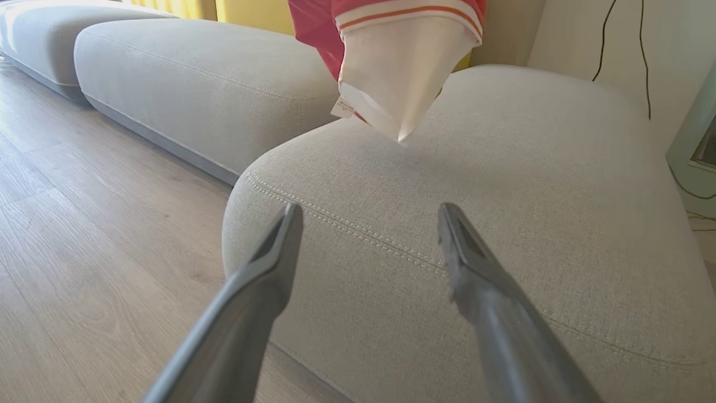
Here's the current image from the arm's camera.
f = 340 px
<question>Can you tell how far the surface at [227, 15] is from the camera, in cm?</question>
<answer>Approximately 150.6 centimeters.</answer>
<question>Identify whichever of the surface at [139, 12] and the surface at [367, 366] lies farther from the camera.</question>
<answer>The surface at [139, 12].</answer>
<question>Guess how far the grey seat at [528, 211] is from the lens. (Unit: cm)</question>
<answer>Approximately 36.4 centimeters.</answer>
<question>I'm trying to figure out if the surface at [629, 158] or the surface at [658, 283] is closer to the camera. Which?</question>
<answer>The surface at [658, 283].</answer>
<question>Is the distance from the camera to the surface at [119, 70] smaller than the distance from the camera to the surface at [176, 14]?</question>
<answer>Yes.</answer>
